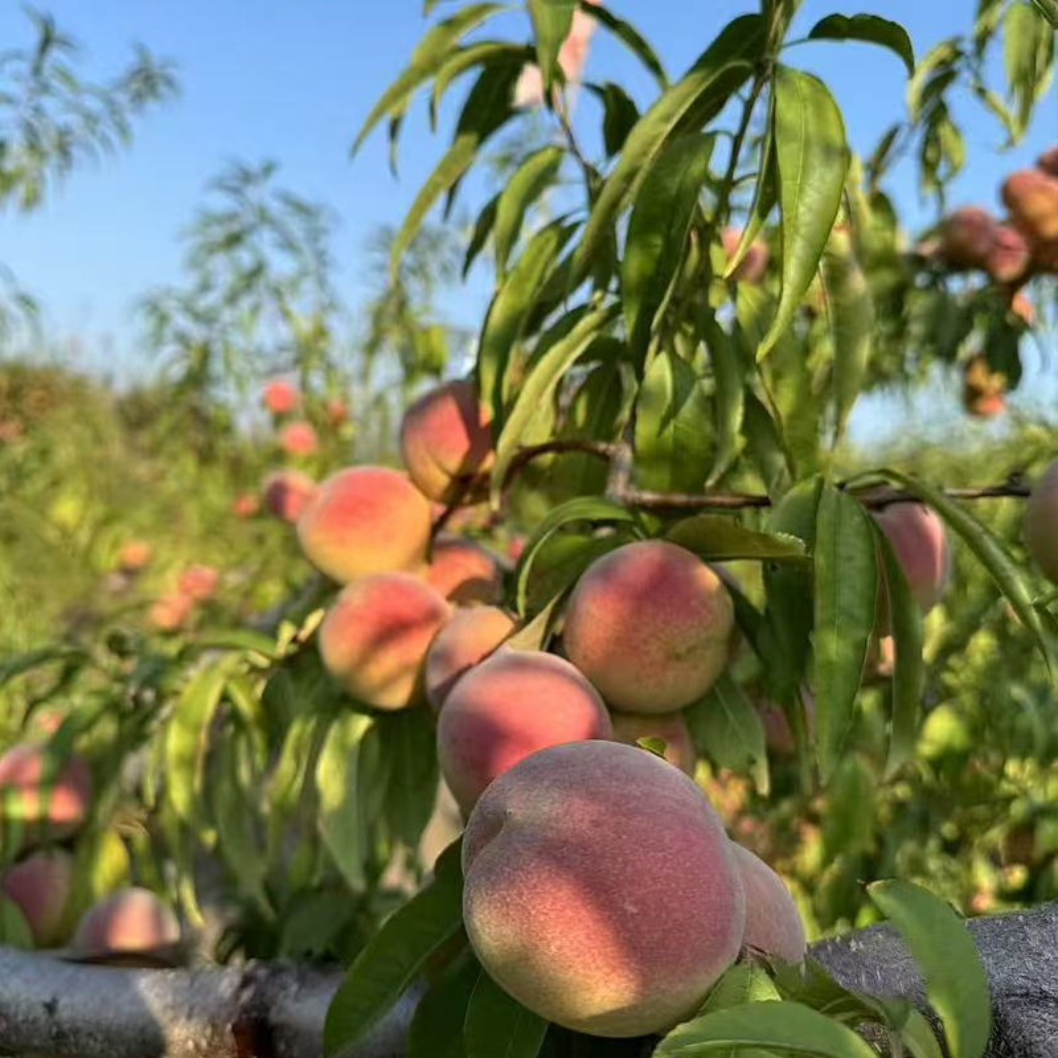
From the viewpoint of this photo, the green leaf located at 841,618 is 71 centimeters away.
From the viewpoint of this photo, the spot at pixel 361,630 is 89 centimeters away.
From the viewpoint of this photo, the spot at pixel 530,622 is 81 centimeters away.
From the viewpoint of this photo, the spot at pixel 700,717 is 83 centimeters away.
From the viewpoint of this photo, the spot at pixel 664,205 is 78 centimeters away.
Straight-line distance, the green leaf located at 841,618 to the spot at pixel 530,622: 16 centimeters.
